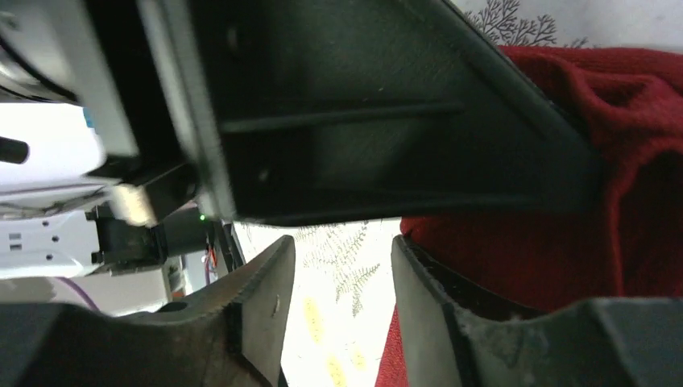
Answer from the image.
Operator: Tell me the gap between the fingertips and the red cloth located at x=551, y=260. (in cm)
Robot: 7.9
